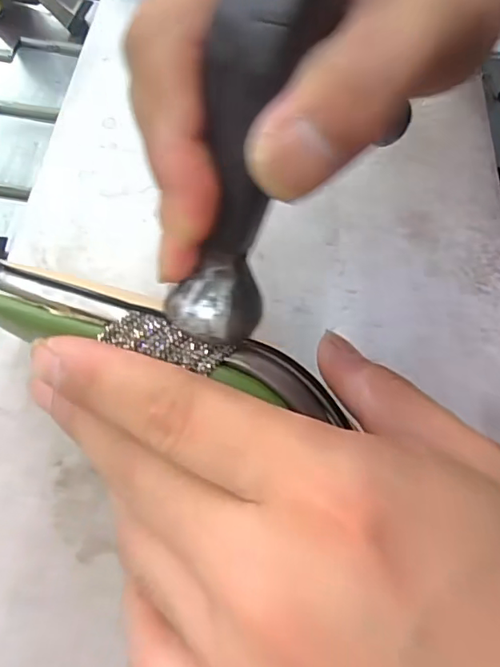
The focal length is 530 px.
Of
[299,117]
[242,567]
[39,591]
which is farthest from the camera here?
[39,591]

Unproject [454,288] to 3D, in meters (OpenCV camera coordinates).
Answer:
(0.101, -0.025, 0.265)

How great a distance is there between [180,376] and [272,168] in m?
0.061

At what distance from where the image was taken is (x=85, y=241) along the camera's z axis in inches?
9.94

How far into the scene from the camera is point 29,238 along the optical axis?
24.9cm

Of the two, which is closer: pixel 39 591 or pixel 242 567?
pixel 242 567

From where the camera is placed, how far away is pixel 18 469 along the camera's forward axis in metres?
0.220

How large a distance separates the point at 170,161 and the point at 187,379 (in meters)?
0.056

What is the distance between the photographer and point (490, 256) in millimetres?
273

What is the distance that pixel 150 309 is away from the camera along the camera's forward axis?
16.0 cm

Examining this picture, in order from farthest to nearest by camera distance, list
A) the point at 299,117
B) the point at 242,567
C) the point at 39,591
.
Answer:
the point at 39,591 > the point at 242,567 > the point at 299,117

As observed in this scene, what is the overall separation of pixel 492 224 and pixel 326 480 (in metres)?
0.215

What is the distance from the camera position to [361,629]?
118 millimetres

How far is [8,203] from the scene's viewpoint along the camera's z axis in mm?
311

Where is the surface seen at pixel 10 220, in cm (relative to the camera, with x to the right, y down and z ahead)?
(-14.4, -7.0, 30.4)

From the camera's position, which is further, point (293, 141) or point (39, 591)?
point (39, 591)

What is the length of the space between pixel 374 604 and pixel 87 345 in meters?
0.090

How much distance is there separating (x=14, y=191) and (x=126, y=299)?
205mm

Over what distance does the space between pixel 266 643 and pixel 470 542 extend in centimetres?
4.7

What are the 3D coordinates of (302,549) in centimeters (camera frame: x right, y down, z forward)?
(1.1, 4.3, 12.4)

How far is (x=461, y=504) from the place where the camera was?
0.126 metres

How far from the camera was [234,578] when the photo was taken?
0.435 ft
